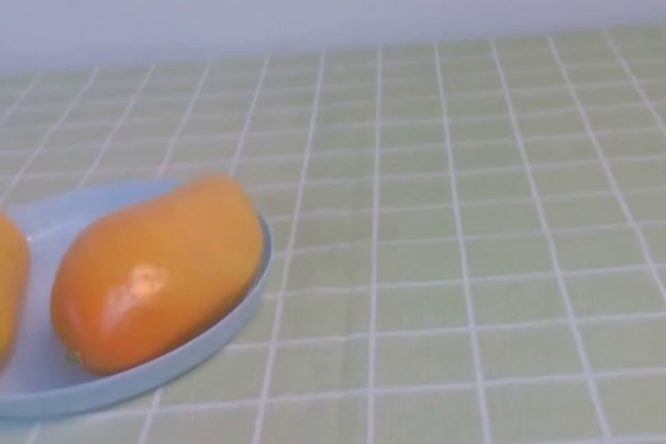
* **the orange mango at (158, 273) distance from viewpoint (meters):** 0.382
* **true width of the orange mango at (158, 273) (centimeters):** 7.1
